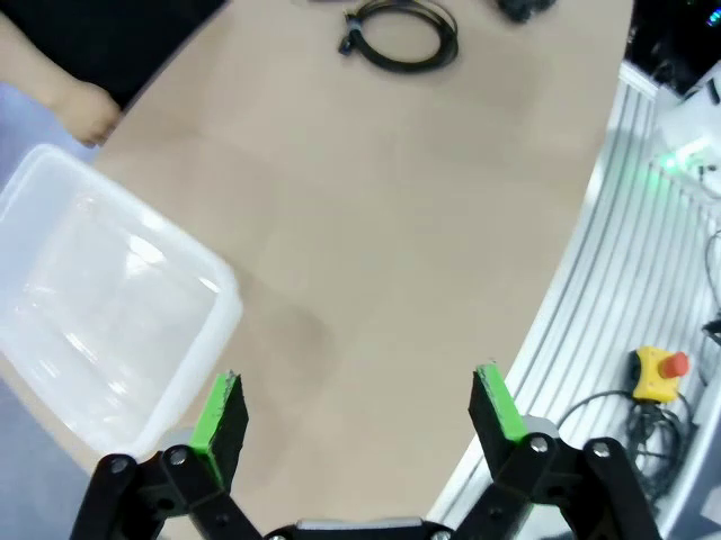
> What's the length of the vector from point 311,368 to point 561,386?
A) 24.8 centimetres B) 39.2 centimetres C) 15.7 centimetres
B)
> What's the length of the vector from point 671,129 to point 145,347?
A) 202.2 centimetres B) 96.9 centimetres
B)
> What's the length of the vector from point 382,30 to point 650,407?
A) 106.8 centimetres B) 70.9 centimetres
B)
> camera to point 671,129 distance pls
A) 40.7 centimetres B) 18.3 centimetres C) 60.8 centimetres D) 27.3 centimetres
C)
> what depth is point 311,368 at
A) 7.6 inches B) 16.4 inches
B)
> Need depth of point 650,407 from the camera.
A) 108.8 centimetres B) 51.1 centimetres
B)
